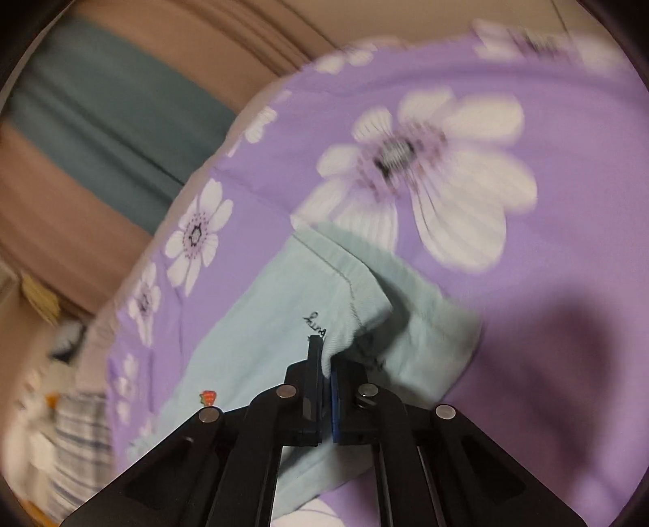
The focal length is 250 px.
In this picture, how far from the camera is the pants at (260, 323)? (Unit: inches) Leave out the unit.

5.8

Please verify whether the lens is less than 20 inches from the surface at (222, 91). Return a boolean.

false

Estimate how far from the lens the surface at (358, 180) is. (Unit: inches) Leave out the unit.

8.2

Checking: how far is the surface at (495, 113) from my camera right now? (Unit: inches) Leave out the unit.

4.9

